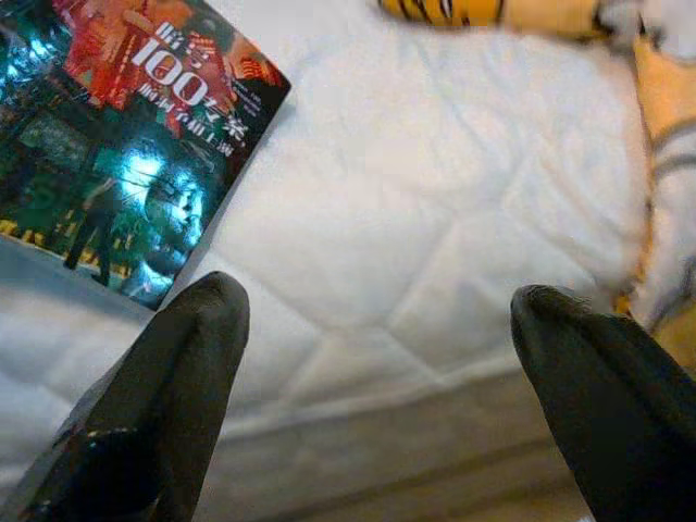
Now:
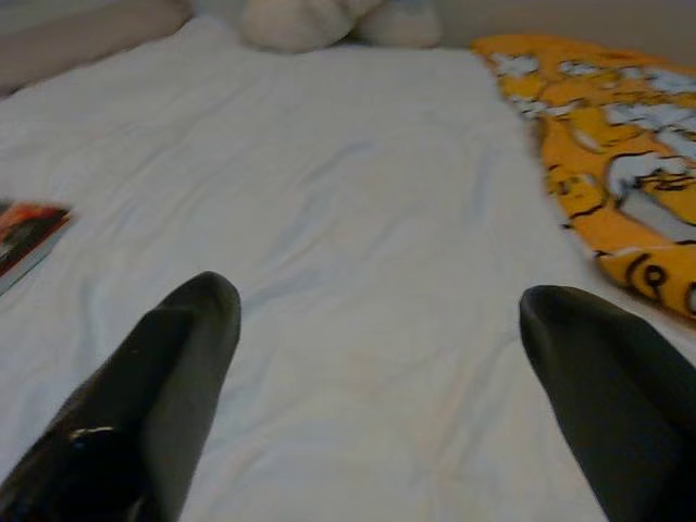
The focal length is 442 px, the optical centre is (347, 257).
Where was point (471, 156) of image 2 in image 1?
out of view
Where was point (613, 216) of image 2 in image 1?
out of view
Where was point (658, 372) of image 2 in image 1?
on the gripper
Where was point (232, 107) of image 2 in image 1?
out of view
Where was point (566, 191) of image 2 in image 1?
out of view
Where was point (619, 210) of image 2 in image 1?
out of view
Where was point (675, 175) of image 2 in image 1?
out of view
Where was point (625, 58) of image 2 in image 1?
out of view
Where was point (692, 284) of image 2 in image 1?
out of view
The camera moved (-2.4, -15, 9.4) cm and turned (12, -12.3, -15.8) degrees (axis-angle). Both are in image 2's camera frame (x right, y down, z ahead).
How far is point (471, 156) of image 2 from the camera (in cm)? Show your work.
Match in image 1: out of view, so can't triangulate
Estimated depth ≈ 54.7 cm
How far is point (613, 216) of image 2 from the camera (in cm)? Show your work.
Match in image 1: out of view, so can't triangulate
Estimated depth ≈ 42.1 cm
